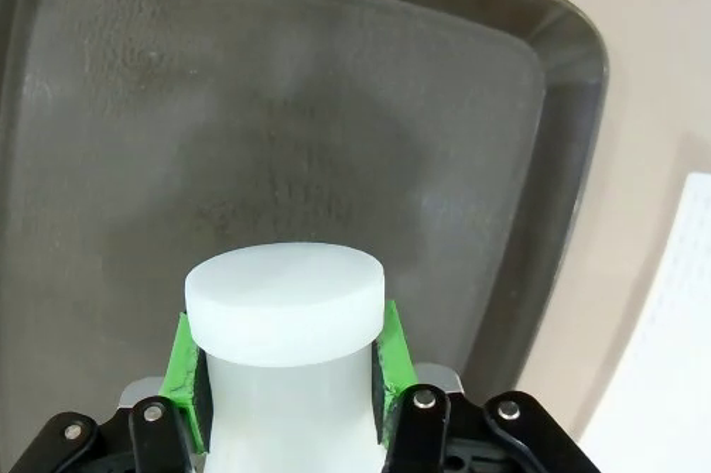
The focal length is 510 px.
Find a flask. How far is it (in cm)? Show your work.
Location: (283, 297)
Endpoints: (210, 386), (370, 384)
Size in pixels = √((370 - 210)² + (386 - 384)²) = 160 px
Actual size ≈ 4.1 cm
Distance from the camera = focal length × actual size / size in pixels = 510 × 4.1 / 160 = 13.1 cm
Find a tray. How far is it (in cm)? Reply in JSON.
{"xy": [256, 112], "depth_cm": 21.5}
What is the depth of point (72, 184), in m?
0.222
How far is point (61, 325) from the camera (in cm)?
24.0
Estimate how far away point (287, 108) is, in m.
0.214
